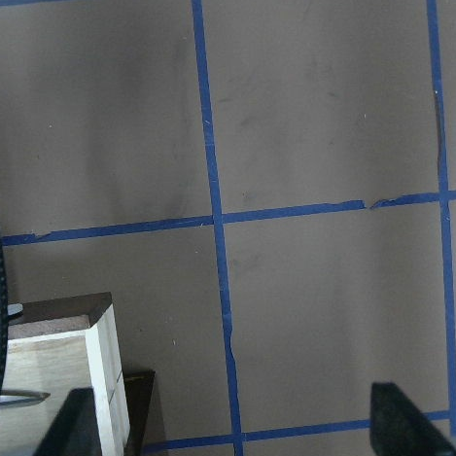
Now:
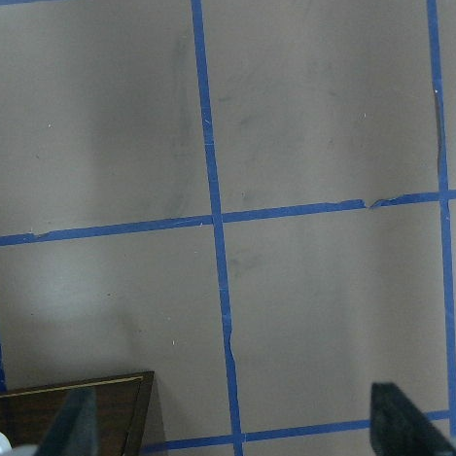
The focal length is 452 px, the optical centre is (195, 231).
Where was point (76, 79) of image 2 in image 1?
[77, 79]
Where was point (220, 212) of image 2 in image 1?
[220, 212]
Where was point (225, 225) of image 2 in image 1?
[225, 225]
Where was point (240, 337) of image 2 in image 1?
[241, 338]
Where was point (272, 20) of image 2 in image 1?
[273, 21]
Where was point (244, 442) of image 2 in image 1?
[244, 442]
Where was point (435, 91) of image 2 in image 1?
[435, 92]
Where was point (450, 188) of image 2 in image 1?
[450, 188]
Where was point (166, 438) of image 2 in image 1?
[166, 437]
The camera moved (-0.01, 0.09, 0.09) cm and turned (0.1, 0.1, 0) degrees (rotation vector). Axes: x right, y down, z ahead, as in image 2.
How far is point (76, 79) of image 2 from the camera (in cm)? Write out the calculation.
In image 1: (77, 79)
Lens distortion: small
Corrected for the turn = (77, 79) rotated by (-0.1, -0.1, 0) degrees = (76, 80)
Shift in y = 80 - 79 = 1 px, too small to triangulate
Depth by eye ≈ 45.6 cm
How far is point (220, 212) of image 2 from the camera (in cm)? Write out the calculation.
In image 1: (220, 212)
Lens distortion: small
Corrected for the turn = (220, 212) rotated by (-0.1, -0.1, 0) degrees = (219, 213)
Shift in x = 219 - 220 = -1 px, too small to triangulate
Depth by eye ≈ 47.0 cm
